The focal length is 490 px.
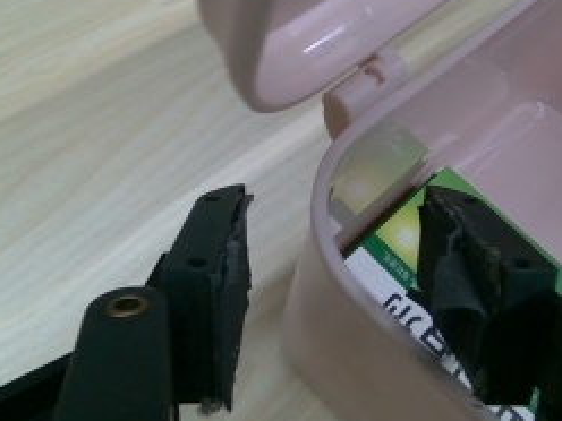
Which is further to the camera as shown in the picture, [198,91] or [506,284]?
[198,91]

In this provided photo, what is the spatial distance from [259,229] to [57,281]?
8.9cm

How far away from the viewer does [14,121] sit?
0.240 m

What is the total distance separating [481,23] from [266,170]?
172 millimetres

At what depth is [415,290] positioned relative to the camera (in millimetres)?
187

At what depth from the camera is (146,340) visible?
6.4cm

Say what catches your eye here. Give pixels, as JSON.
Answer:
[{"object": "box wall", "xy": [345, 304]}]

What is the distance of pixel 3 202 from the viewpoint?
0.222 m

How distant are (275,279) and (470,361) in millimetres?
139

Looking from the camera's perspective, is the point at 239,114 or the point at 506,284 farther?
the point at 239,114

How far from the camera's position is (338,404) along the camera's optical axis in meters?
0.177

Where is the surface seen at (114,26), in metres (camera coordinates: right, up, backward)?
(-0.092, 0.103, -0.272)

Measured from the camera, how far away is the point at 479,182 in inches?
9.72

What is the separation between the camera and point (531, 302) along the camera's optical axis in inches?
2.93

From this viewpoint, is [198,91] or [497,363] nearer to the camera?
[497,363]

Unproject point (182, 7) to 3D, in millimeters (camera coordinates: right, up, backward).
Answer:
(-57, 118, -282)

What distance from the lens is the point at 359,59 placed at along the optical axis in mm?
109
